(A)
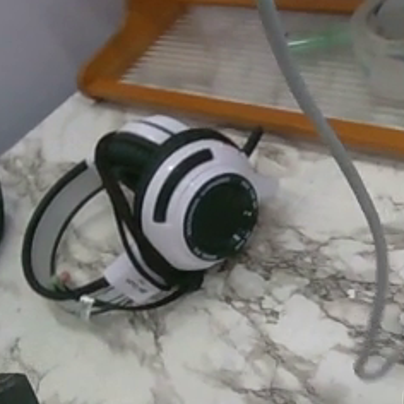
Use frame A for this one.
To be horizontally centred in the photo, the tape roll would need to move left.
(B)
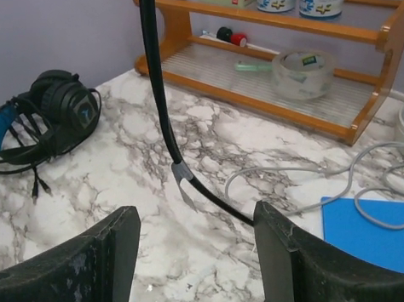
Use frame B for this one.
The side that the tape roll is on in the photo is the right.
